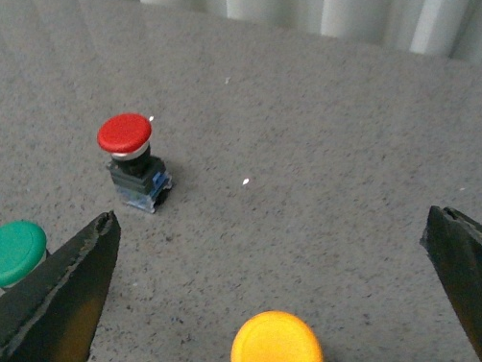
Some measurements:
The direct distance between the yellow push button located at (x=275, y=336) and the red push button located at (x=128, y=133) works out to 15.5 centimetres.
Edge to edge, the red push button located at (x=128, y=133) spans 3.5 centimetres.
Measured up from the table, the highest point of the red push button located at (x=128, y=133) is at 8.0 centimetres.
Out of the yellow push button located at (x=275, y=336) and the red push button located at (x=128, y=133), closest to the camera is the yellow push button.
